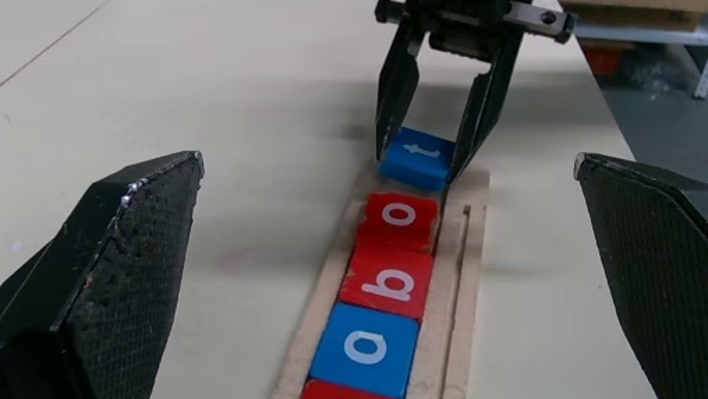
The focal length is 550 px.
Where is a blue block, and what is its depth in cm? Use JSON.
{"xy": [365, 346], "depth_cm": 19.1}
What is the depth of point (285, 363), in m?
0.191
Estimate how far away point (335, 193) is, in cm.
27.3
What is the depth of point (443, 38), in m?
0.279
